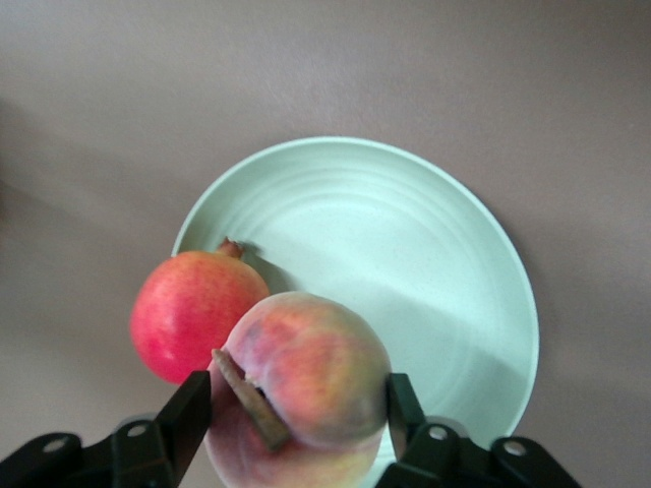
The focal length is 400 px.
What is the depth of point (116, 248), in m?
0.302
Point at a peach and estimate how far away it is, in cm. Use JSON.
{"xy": [317, 361], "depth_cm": 13.5}
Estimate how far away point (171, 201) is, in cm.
28.1
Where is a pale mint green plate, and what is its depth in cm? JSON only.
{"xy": [356, 223], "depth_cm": 23.5}
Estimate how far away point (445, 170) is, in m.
0.224
